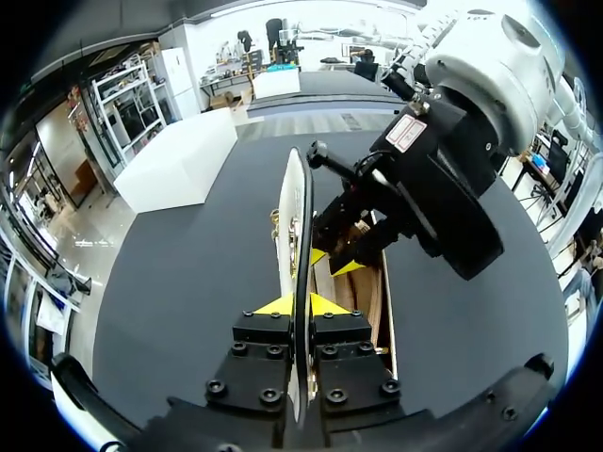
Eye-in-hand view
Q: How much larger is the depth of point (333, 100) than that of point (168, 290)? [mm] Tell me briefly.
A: Just about 678 mm.
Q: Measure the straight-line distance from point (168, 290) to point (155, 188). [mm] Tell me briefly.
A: About 289 mm apart.
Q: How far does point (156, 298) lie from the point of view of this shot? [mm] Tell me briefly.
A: The camera is 314 mm from point (156, 298).
